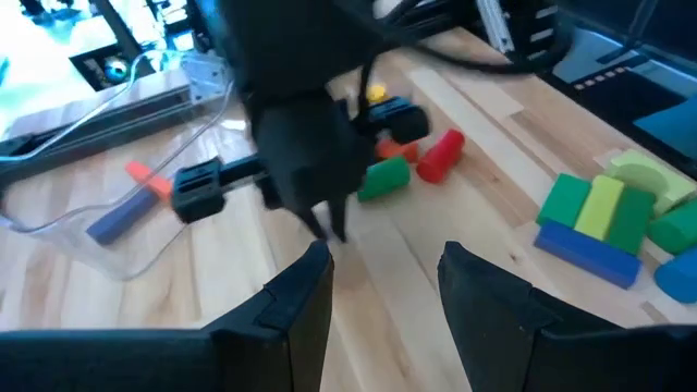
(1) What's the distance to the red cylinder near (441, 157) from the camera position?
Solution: 36.8 centimetres.
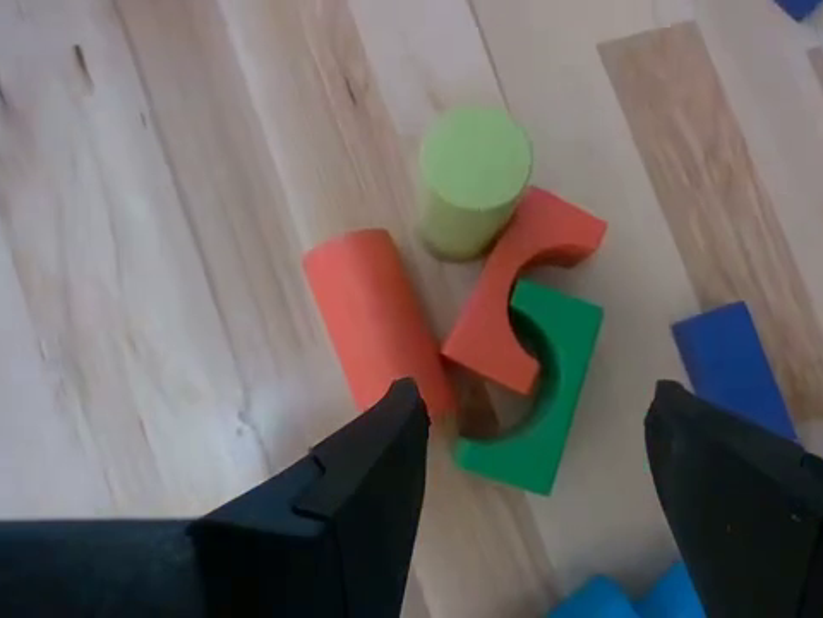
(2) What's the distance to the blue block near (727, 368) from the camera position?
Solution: 19.3 centimetres.
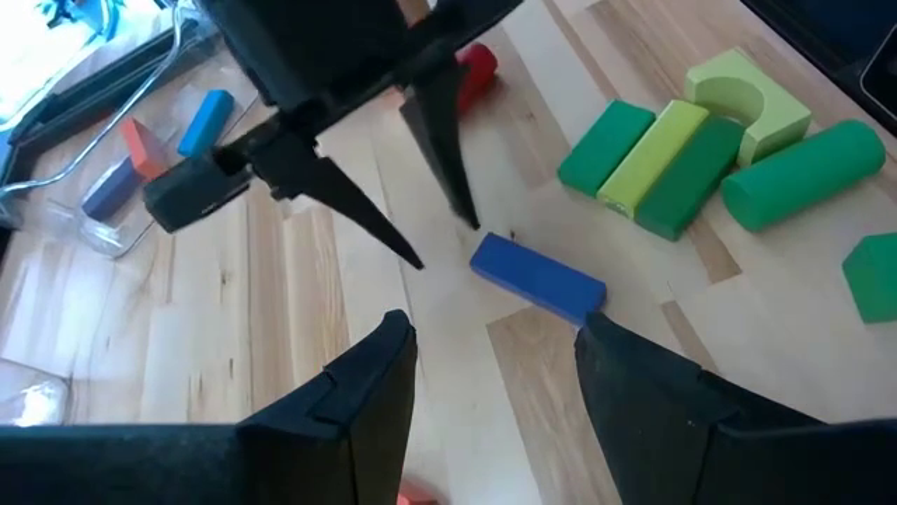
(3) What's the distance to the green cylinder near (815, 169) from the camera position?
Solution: 21.1 centimetres.
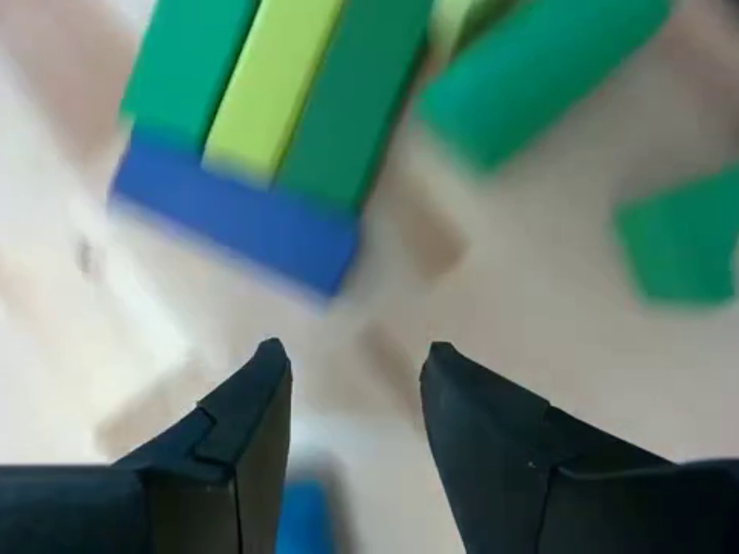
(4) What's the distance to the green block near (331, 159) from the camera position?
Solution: 14.0 centimetres.
